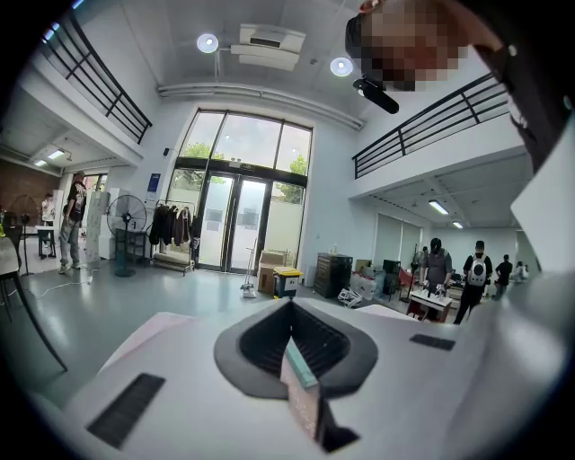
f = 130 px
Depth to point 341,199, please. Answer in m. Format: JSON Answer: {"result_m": 3.52}
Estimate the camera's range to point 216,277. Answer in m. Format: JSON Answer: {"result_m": 2.73}
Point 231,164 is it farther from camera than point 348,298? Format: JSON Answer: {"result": true}
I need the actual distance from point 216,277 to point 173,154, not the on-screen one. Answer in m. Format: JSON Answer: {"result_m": 3.24}
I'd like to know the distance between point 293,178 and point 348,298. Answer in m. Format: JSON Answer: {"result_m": 3.03}
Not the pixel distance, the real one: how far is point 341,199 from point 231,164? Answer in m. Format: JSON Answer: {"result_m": 3.03}
